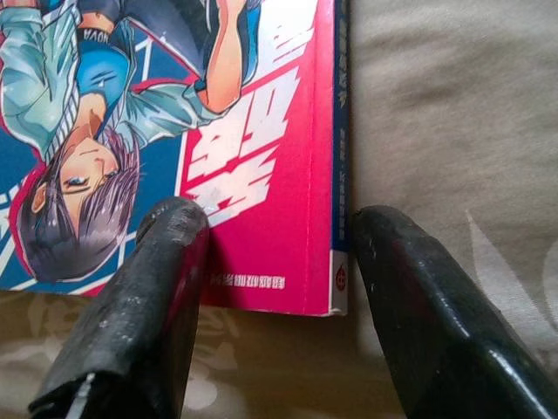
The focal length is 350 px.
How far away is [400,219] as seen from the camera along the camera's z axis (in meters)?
0.094

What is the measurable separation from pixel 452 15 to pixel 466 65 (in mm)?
17

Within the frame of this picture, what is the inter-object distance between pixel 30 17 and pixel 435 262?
0.606 ft

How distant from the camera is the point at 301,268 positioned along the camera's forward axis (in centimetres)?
9.2

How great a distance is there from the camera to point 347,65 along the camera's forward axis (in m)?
0.109

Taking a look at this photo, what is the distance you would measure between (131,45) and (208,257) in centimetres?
8.8

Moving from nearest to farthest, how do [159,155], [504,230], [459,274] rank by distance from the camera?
[459,274] → [504,230] → [159,155]

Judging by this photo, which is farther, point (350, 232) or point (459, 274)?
point (350, 232)

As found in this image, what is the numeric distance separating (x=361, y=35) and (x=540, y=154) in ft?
0.203

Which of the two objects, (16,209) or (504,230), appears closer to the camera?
(504,230)

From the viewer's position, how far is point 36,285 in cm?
12.2

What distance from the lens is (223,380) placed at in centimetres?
12.2

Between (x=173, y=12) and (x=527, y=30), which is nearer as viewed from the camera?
(x=527, y=30)

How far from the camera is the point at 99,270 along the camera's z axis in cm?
11.6

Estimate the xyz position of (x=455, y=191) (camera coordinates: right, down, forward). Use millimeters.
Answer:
(50, -4, 95)

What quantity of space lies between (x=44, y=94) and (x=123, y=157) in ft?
0.172

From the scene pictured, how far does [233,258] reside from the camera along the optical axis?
0.100 m

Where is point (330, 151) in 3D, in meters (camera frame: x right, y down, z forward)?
(0.015, -0.015, 0.096)

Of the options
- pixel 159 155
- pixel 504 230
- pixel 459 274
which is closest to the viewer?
pixel 459 274

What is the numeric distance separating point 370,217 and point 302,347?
0.152 feet

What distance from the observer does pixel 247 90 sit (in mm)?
109

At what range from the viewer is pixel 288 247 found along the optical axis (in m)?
0.094

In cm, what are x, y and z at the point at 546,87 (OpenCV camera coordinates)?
(7.2, -3.2, 9.2)
